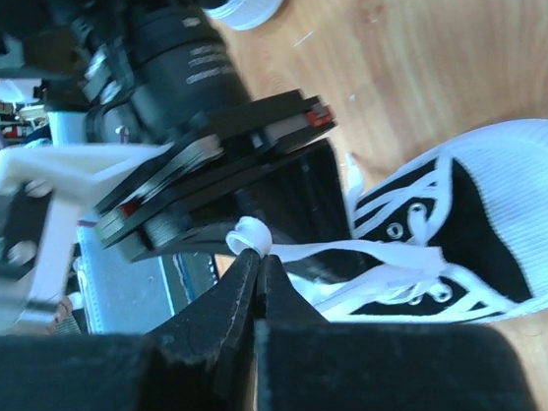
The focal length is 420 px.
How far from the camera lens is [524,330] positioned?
0.719ft

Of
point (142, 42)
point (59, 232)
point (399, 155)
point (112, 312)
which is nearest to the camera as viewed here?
point (59, 232)

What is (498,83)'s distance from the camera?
220 mm

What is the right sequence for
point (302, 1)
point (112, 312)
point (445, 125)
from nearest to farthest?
point (445, 125), point (302, 1), point (112, 312)

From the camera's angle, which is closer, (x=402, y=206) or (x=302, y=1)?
(x=402, y=206)

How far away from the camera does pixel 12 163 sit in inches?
4.60

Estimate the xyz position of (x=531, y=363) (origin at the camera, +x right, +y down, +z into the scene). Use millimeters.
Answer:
(135, 83, 218)

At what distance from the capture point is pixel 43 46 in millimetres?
194

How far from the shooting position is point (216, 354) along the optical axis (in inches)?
2.50

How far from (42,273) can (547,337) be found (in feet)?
0.752

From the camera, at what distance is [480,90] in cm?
22.8

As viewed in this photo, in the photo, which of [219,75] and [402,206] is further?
[402,206]

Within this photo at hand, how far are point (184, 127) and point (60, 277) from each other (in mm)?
66

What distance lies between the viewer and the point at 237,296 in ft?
0.332

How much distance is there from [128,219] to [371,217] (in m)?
0.132

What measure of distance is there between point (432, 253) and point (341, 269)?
0.144 feet

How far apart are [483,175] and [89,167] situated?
163 mm

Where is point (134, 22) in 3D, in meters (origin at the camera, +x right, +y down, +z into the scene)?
(-0.055, -0.072, 0.166)

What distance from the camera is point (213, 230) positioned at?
0.161 meters

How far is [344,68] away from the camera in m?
0.301

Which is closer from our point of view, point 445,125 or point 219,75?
point 219,75

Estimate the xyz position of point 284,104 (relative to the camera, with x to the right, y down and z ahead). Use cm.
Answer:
(0.5, -4.3, 18.1)

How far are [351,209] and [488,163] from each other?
0.081m
